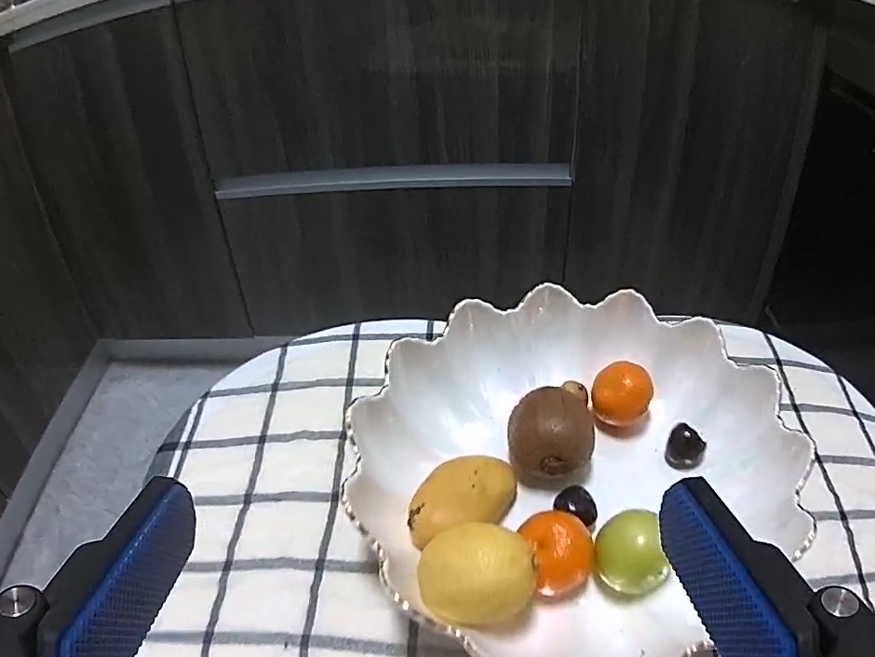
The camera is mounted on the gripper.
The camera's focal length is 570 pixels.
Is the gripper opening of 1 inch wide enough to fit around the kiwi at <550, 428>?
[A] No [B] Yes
[A]
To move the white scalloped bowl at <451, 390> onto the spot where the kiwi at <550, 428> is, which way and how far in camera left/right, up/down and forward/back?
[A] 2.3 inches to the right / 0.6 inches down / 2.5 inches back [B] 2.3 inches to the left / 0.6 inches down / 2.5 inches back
[A]
